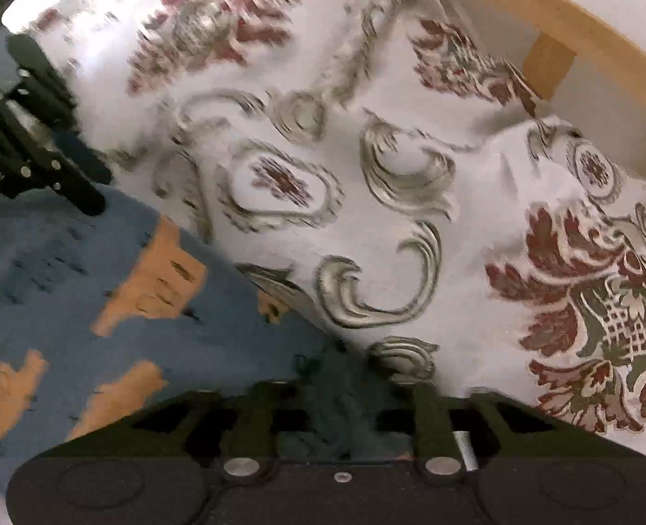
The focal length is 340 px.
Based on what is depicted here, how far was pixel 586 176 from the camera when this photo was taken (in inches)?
8.79

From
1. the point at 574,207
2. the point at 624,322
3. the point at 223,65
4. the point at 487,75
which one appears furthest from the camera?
the point at 487,75

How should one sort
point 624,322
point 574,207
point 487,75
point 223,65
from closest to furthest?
point 624,322 → point 574,207 → point 223,65 → point 487,75

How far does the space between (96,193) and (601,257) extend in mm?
316

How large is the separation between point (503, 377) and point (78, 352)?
0.213 m

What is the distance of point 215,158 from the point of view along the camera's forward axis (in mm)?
176

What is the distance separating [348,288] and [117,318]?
12.7cm

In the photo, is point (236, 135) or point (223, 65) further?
point (223, 65)

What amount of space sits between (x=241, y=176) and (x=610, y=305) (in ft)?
0.658

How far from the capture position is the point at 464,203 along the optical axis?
167mm

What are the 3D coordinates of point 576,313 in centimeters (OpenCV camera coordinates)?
(12.0, 2.2, 13.0)

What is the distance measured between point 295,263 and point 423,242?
0.064 metres

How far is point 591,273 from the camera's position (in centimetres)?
14.1

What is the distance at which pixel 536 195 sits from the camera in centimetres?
17.0

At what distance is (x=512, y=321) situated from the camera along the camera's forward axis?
137mm

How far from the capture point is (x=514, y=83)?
10.35 inches

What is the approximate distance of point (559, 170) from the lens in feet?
0.629

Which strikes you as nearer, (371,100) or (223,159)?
(223,159)

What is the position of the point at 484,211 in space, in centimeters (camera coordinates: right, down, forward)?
(8.5, -2.8, 16.5)

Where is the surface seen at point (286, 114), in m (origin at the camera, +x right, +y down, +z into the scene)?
(-0.024, -0.097, 0.210)

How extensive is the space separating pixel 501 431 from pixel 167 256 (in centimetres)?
18.7

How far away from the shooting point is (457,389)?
13.4cm

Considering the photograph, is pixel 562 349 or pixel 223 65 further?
pixel 223 65
